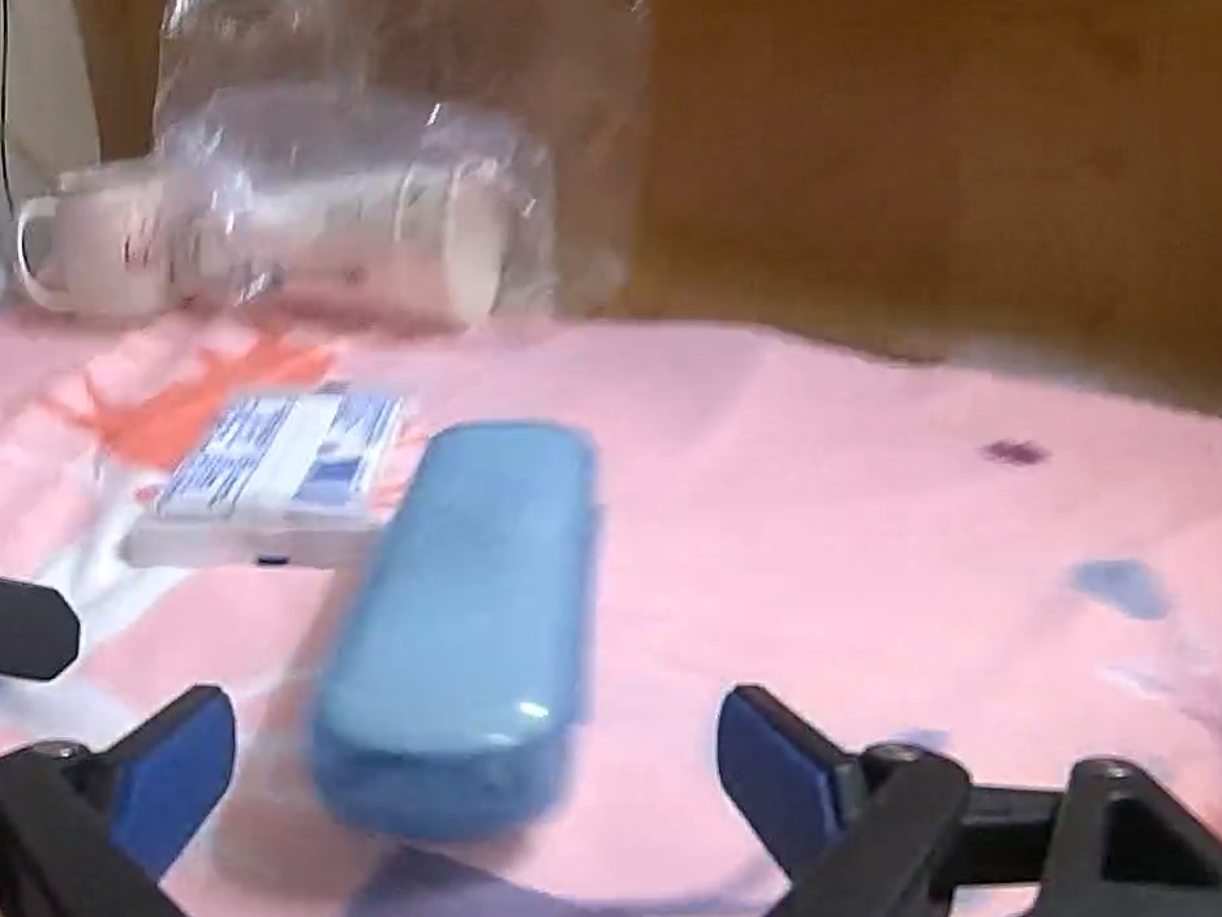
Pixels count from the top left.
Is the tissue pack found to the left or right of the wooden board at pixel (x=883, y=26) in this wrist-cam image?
Left
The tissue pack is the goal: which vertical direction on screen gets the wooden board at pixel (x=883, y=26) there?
Down
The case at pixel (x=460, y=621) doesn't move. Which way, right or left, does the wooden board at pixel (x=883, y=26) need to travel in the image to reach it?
Left
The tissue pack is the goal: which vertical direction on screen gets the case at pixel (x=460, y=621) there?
Up
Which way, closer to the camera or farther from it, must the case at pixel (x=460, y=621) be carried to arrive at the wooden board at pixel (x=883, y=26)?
Farther
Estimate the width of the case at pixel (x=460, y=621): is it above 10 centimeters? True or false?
False
